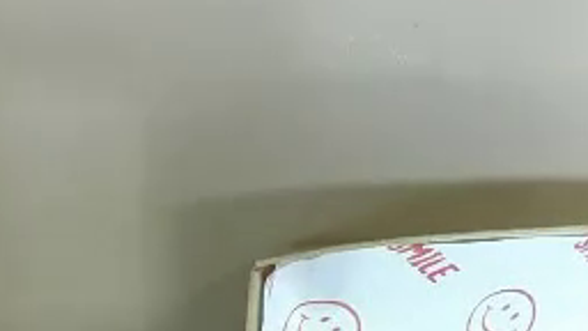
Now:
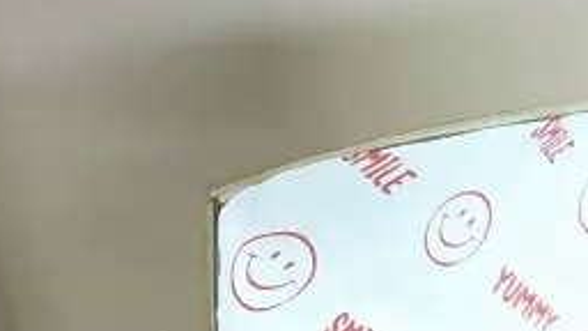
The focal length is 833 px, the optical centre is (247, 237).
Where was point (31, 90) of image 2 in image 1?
[38, 27]
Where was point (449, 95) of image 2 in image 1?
out of view
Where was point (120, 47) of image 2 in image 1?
out of view
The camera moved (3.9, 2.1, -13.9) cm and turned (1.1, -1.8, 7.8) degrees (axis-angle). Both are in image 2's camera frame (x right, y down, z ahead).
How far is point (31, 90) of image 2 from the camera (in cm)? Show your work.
Same point in image 1: (38, 27)
Lens distortion: too large to triangulate
Depth by eye ~ 30.8 cm
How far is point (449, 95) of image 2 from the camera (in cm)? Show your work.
Same point in image 1: out of view, so can't triangulate
Depth by eye ~ 32.8 cm
